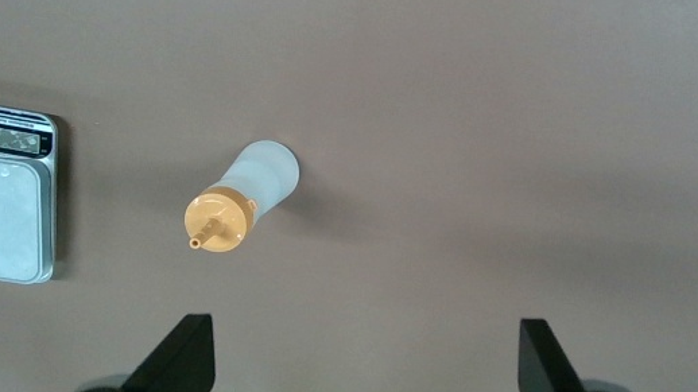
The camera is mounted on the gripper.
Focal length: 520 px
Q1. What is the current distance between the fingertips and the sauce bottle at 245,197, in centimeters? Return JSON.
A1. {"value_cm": 31.3}

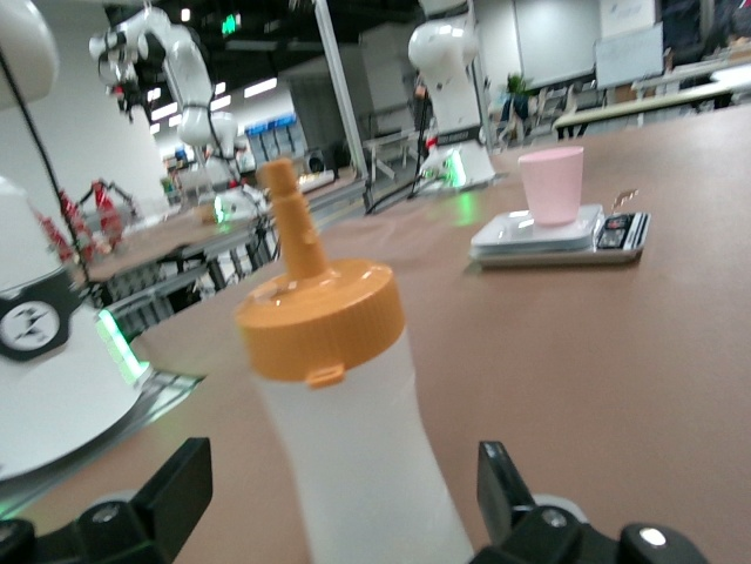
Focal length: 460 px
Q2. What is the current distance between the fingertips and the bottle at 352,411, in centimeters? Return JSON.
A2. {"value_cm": 3.8}

